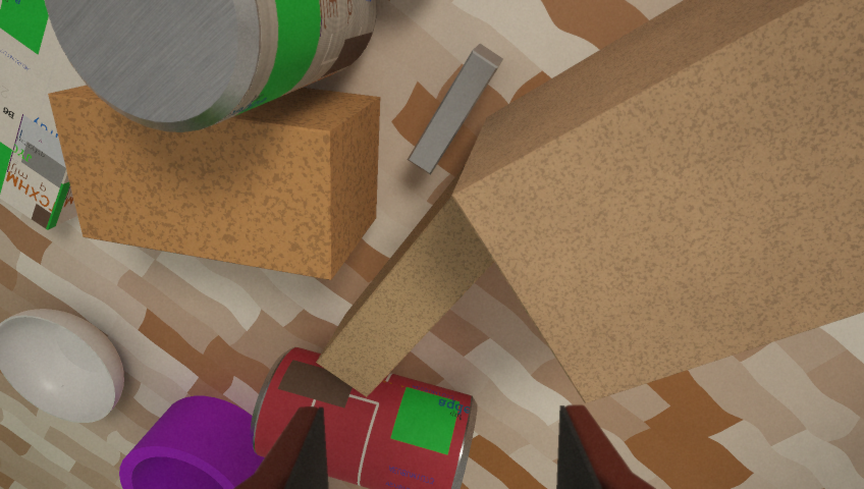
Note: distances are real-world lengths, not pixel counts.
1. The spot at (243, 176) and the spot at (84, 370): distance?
~281 millimeters.
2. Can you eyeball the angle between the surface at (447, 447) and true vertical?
~42 deg.
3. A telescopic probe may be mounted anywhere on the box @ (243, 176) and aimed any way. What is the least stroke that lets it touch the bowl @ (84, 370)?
~120 millimeters.
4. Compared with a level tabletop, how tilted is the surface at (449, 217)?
~0 deg.
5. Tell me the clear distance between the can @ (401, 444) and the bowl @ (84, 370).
~114 millimeters.
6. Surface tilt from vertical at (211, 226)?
~90 deg.
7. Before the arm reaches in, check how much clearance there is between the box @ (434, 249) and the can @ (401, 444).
~4 millimeters.
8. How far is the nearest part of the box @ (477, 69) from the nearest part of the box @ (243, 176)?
~22 millimeters.
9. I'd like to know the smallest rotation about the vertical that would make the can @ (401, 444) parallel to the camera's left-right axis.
~10 deg.
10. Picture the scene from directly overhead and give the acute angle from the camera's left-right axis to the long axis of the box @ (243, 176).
~5 deg.
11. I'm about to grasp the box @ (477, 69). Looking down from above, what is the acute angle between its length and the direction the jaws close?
~58 deg.
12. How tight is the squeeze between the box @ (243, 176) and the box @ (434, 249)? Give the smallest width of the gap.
~20 millimeters.
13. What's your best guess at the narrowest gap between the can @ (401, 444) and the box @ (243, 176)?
~84 millimeters.
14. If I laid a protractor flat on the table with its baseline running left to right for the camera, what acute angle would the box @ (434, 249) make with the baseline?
~54 deg.
